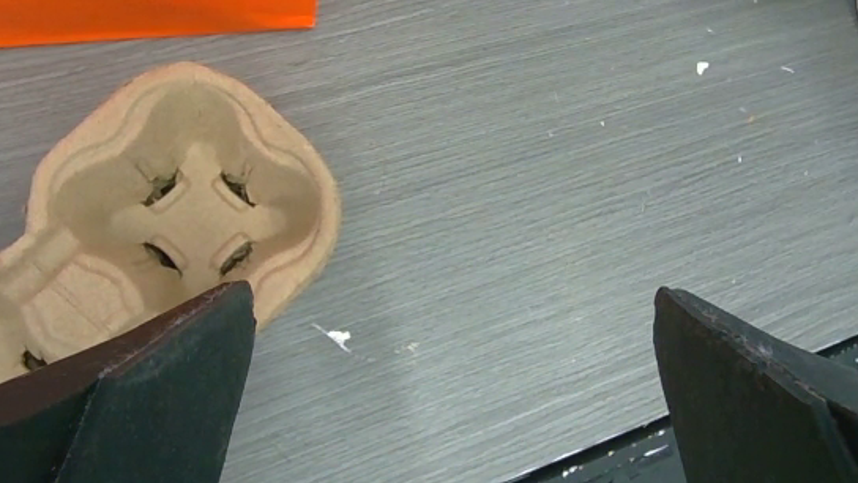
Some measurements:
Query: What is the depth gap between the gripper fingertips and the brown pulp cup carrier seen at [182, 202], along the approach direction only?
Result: The brown pulp cup carrier seen at [182, 202] is 4.7 inches ahead.
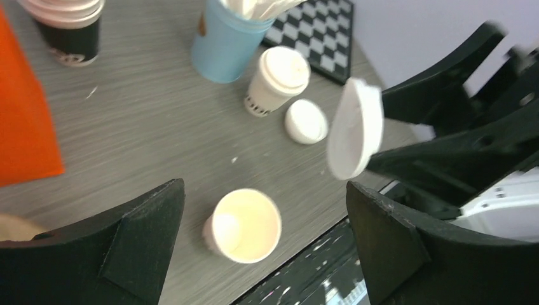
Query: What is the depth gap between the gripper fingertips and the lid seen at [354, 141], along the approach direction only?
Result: The lid seen at [354, 141] is 2.4 inches ahead.
